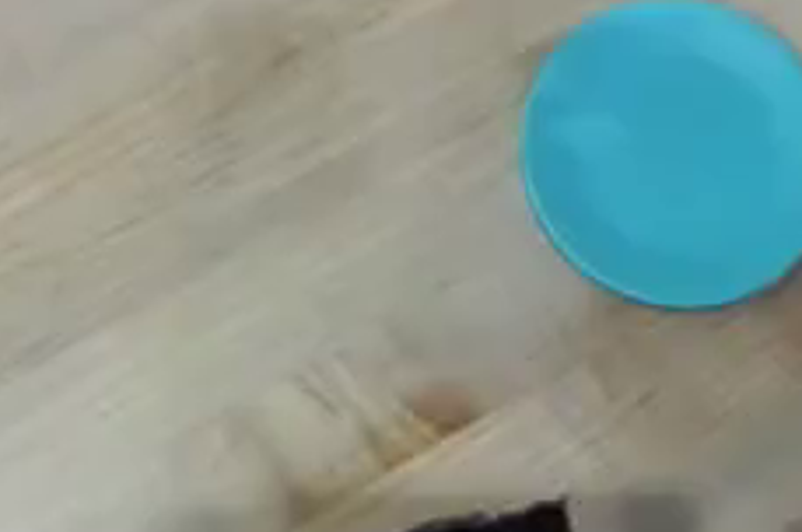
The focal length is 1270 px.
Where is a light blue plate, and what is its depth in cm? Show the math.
Location: (677, 138)
Edges: (681, 1), (681, 306)
Apparent size = 306 - 1 = 305 px
True size ≈ 11.3 cm
Distance = focal length · true size / apparent size = 1270 · 11.3 / 305 = 47.1 cm
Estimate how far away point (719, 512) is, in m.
0.45
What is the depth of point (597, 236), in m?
0.45
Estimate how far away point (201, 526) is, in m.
0.43
